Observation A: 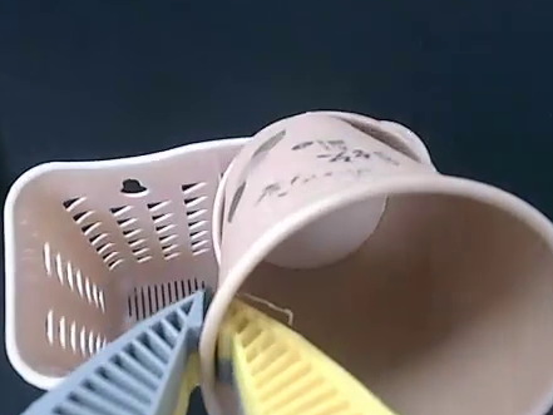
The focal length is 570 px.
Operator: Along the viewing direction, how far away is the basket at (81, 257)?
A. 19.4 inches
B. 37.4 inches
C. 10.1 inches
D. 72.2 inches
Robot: C
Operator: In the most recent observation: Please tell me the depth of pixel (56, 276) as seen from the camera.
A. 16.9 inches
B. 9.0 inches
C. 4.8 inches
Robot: B
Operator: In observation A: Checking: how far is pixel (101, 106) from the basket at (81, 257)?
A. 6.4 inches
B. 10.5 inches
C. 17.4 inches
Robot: A
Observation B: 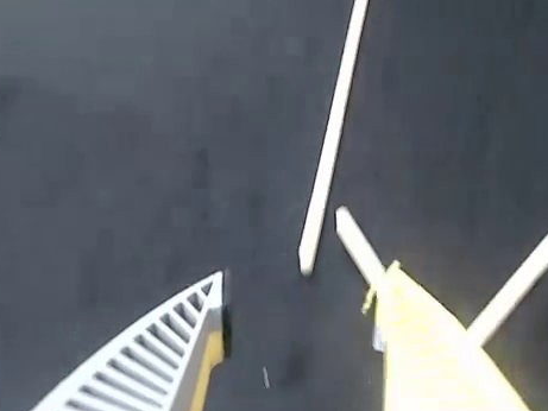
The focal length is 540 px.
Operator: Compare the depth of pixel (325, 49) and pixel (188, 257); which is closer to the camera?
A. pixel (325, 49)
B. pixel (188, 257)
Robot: B
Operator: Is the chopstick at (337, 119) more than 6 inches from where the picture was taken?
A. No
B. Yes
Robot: B
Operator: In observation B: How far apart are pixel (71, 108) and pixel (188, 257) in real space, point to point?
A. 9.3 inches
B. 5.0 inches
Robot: B
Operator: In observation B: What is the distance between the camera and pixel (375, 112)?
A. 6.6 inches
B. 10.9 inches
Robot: B
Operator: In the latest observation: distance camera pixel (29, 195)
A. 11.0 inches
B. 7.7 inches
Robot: A
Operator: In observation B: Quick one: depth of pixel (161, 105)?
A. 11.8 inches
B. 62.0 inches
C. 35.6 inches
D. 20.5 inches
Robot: A
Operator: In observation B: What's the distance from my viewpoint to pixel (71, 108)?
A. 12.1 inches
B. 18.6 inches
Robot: A
